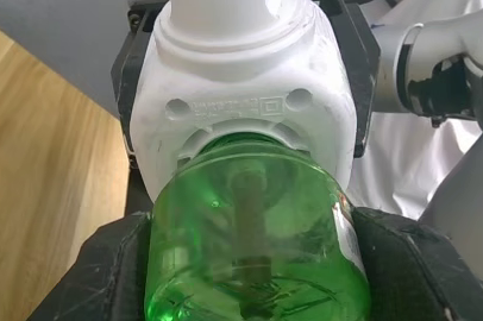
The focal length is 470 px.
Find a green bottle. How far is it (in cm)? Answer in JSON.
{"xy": [256, 279], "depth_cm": 8.0}
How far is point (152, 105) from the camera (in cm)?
9.8
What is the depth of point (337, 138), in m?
0.10
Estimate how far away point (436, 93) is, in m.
0.31
